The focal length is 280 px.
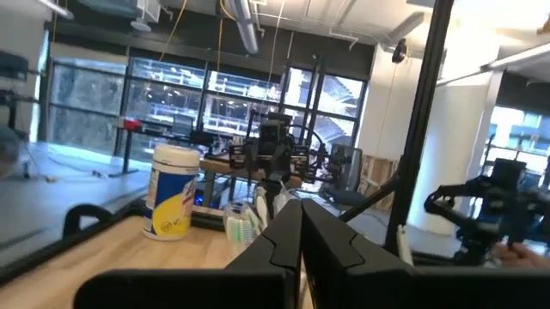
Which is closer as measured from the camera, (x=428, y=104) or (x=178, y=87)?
(x=428, y=104)

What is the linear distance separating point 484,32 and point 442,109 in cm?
108.7

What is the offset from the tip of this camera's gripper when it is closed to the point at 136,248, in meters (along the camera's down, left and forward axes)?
(0.173, 0.306, 0.472)

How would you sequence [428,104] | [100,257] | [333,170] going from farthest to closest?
[333,170]
[428,104]
[100,257]

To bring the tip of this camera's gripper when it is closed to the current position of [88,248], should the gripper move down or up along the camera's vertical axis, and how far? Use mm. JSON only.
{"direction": "down", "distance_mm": 162}

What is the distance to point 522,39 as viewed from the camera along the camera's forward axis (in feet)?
11.292

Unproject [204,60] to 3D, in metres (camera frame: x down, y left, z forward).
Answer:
(-1.633, 1.226, 4.683)

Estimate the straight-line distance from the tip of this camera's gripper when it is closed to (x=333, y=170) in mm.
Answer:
2042

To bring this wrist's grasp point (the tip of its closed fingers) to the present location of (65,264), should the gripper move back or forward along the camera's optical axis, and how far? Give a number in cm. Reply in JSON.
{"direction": "forward", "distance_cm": 36.8}

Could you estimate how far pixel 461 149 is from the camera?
407.0cm

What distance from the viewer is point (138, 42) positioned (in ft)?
15.225

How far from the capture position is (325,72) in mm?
4820

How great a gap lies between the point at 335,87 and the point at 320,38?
871 mm

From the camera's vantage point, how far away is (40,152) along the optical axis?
14.429 feet

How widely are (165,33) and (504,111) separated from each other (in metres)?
5.757

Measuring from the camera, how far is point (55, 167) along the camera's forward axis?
3867 mm

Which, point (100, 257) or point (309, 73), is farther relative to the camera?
point (309, 73)

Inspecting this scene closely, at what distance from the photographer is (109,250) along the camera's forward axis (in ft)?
1.816

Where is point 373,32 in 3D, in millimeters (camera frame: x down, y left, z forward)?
(-1962, -1514, 4336)

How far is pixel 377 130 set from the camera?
4679 mm

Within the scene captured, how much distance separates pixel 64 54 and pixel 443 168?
20.846 feet

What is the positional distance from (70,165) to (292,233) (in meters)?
5.069

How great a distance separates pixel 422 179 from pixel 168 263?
174.71 inches

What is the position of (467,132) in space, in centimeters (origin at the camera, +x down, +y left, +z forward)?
(-36.1, -279.2, 404.6)

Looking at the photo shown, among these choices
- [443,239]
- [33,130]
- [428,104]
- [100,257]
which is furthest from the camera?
[33,130]

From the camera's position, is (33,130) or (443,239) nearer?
(443,239)

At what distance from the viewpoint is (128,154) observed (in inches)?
175.85
